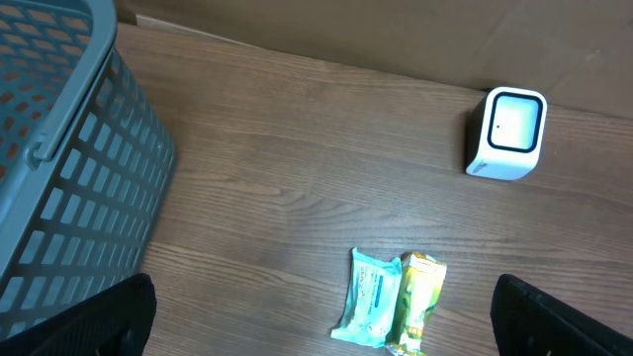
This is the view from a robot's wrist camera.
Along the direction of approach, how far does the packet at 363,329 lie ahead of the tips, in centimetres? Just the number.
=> 22.6
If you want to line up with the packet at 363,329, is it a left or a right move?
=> right
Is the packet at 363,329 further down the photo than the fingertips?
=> yes
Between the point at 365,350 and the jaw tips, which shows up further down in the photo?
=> the point at 365,350
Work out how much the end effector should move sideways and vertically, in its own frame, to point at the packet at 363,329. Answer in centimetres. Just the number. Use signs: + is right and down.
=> (6.2, 29.9)
